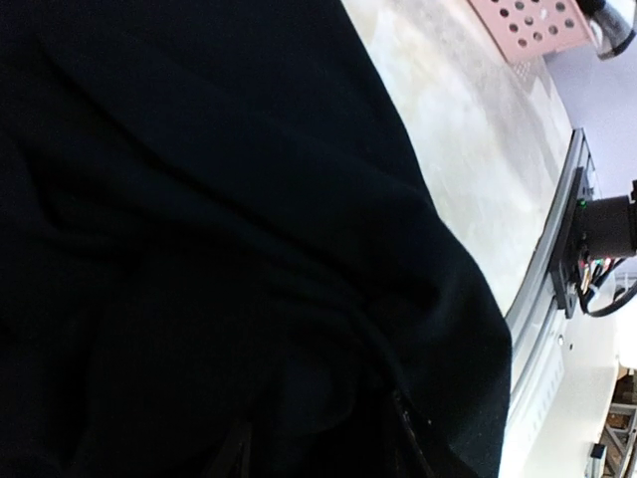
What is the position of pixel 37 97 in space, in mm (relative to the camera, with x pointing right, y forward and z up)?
(-76, 65, 37)

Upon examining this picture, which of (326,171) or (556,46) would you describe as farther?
(556,46)

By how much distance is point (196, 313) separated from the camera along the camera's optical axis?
8.6 cm

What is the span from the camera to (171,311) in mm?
83

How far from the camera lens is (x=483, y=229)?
0.572 feet

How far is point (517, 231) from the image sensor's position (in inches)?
7.87

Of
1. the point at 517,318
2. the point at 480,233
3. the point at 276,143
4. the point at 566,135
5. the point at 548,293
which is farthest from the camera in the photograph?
the point at 566,135

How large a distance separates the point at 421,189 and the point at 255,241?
0.08 metres

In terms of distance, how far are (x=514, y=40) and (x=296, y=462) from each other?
319 millimetres

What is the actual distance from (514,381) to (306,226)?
190mm

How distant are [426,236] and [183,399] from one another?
10.0 centimetres

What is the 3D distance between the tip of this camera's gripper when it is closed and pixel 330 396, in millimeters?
14

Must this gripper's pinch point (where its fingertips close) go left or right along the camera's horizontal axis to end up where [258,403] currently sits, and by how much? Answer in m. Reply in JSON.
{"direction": "left", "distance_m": 0.017}

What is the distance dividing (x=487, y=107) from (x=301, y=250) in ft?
0.57

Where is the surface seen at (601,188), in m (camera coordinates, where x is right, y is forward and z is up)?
(0.453, 0.402, 0.072)

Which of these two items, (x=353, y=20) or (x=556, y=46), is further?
(x=556, y=46)

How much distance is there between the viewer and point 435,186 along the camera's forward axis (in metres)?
0.15

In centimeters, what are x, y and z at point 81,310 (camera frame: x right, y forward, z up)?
(-6.1, 7.2, -2.0)

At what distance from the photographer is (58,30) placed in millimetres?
66

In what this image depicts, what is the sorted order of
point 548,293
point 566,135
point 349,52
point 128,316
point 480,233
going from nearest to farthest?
point 128,316
point 349,52
point 480,233
point 548,293
point 566,135

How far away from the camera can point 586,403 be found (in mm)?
322

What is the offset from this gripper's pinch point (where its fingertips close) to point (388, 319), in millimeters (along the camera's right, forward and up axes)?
(26, 27, 21)

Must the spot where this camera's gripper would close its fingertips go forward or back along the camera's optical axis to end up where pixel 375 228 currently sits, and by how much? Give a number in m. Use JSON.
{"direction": "forward", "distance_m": 0.025}

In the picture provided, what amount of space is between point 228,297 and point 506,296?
171mm

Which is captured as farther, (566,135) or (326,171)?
(566,135)

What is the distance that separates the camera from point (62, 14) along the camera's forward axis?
2.60 inches

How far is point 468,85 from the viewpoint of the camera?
186mm
